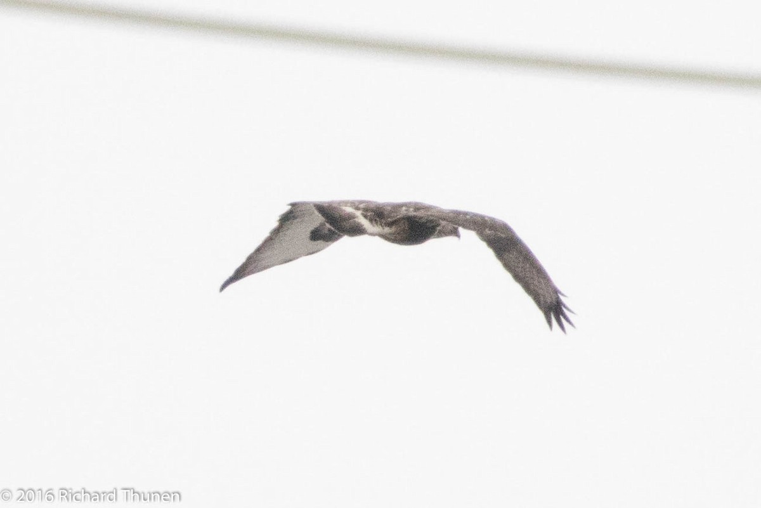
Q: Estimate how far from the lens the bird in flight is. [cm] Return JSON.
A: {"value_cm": 441}
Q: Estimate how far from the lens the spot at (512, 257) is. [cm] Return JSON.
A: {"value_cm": 438}
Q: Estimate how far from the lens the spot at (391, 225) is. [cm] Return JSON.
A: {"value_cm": 437}
